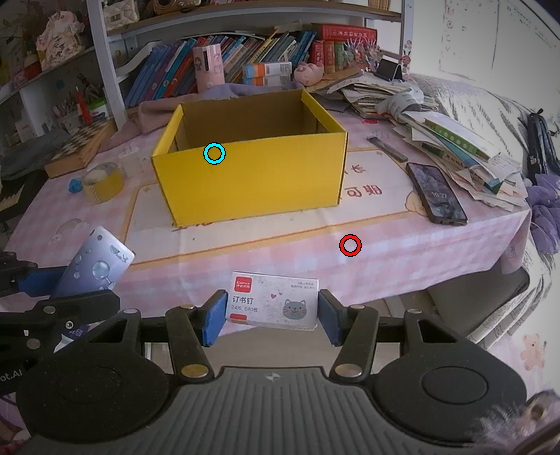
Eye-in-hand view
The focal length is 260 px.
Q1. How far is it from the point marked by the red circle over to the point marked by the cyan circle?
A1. 20.8cm

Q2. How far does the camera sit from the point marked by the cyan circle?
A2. 29.2cm

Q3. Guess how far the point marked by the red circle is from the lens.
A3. 33.5cm

